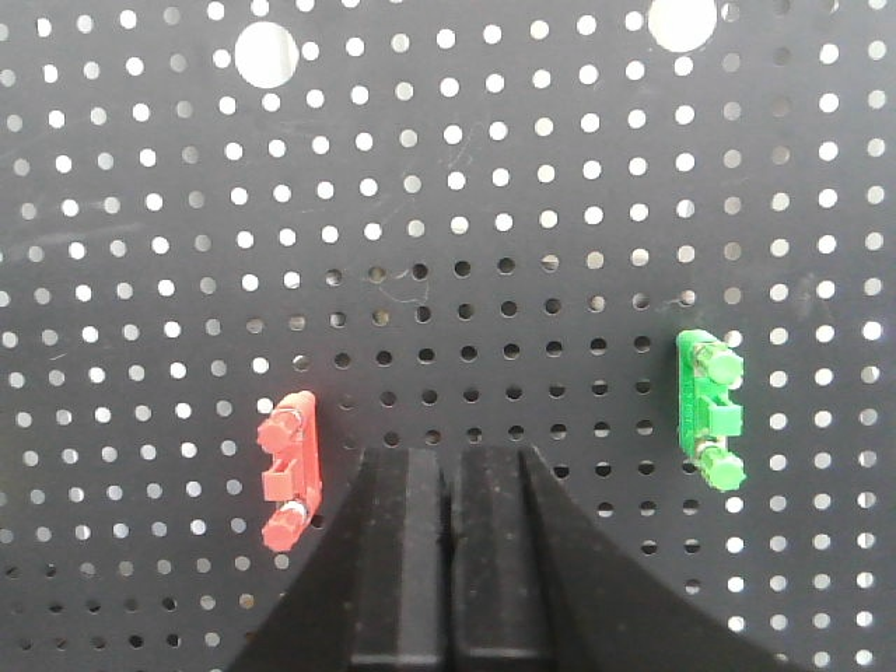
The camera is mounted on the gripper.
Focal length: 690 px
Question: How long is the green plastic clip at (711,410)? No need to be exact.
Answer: Around 53 millimeters

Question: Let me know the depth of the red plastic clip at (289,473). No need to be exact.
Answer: Around 236 millimeters

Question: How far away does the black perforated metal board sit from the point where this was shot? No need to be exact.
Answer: Around 257 millimeters

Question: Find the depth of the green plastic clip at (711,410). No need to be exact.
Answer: Around 231 millimeters

